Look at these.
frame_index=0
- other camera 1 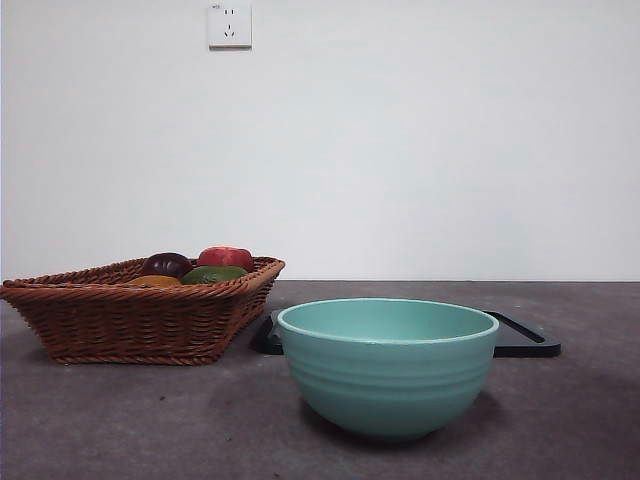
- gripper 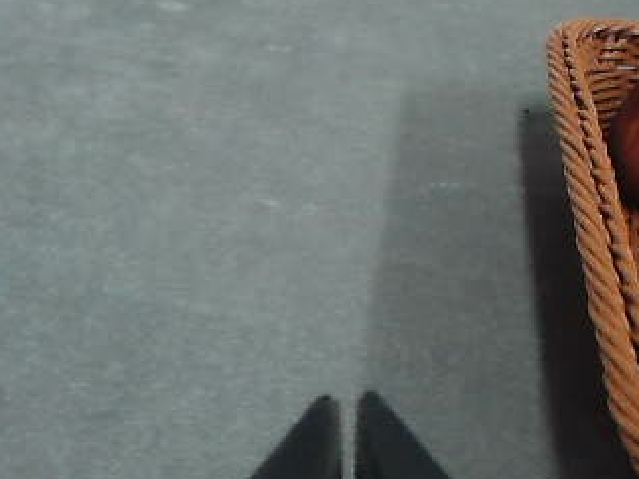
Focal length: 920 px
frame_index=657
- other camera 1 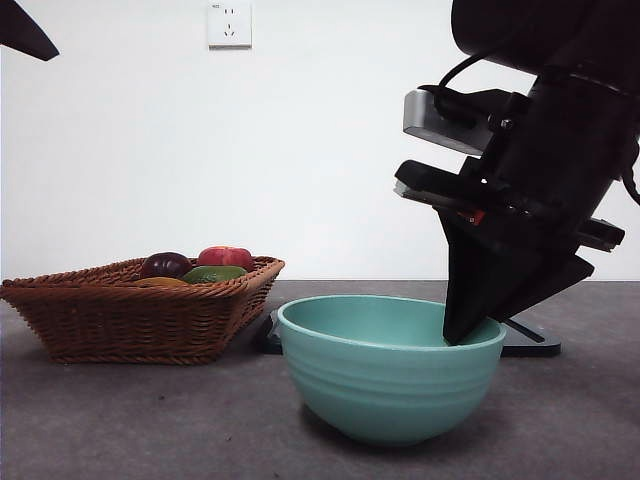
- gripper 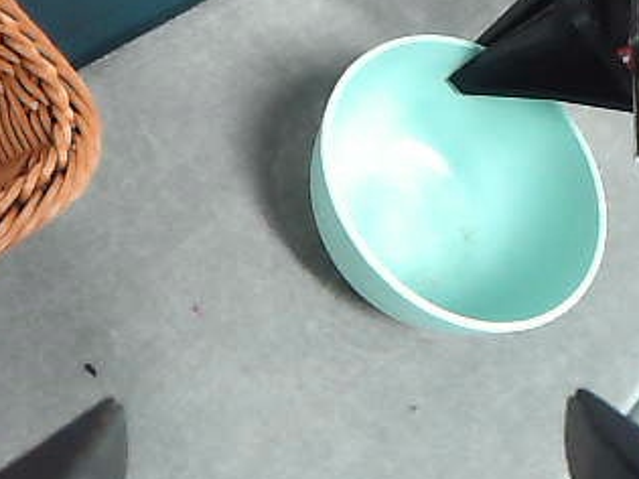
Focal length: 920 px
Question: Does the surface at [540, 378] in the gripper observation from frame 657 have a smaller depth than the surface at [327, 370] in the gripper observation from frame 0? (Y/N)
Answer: N

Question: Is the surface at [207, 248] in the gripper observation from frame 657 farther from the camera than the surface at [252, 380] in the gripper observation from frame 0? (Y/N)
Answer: Y

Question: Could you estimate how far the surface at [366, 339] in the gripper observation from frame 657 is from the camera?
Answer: about 14.3in

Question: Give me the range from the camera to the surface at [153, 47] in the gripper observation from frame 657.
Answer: about 14.8in

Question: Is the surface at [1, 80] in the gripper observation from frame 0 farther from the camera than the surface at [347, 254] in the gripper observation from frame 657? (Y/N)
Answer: Y

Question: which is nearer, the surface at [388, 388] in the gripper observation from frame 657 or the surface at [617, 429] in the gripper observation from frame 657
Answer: the surface at [617, 429] in the gripper observation from frame 657

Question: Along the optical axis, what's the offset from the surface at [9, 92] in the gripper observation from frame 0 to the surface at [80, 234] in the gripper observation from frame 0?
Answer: about -3.1in

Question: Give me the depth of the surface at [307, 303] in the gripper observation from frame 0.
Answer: about 12.8in

